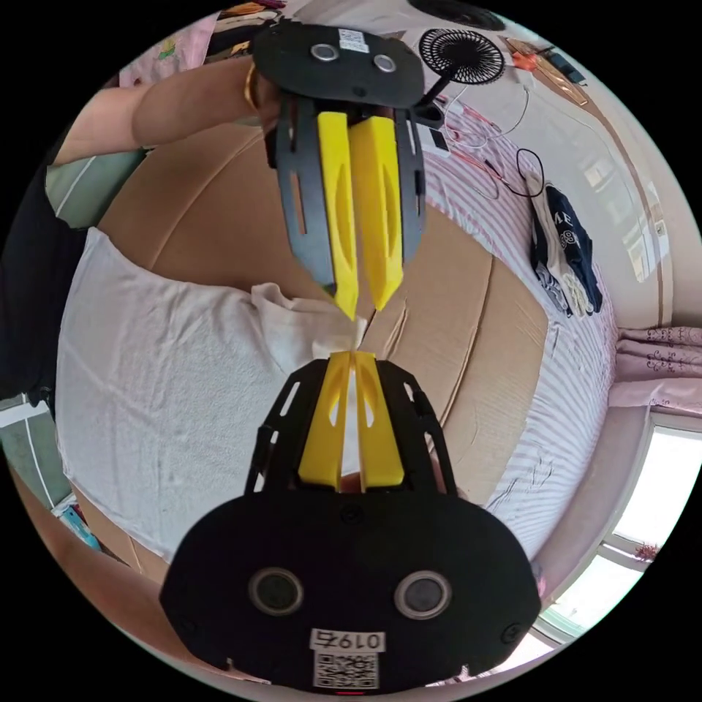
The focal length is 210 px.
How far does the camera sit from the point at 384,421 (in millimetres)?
78

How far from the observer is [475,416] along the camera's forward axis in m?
0.383

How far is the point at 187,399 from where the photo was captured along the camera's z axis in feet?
0.822

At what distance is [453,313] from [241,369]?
1.241 feet

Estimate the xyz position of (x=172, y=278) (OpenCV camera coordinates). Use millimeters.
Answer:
(-282, -125, 240)

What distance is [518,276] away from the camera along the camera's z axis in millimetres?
417

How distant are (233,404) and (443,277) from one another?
0.421 metres

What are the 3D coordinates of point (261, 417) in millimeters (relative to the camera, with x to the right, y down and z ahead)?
(-129, 89, 279)

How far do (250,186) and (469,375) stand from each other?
545 mm

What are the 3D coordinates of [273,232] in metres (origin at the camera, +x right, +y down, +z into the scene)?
(-0.120, -0.195, 0.278)

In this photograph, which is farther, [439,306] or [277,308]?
[439,306]

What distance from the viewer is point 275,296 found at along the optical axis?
27.0 cm

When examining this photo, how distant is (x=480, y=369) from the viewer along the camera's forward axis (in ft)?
1.255

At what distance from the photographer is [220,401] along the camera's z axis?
0.264 meters

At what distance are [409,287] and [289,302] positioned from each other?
202mm

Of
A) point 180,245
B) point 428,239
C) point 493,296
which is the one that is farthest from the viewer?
point 493,296

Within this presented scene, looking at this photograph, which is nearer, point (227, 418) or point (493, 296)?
point (227, 418)

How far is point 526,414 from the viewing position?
1.419 feet

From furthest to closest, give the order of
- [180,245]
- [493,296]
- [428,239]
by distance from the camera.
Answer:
1. [493,296]
2. [428,239]
3. [180,245]

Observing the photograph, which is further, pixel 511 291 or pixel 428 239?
pixel 511 291

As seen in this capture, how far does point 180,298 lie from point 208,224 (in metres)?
0.131

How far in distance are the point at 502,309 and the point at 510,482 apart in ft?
1.850

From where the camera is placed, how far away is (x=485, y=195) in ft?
1.273
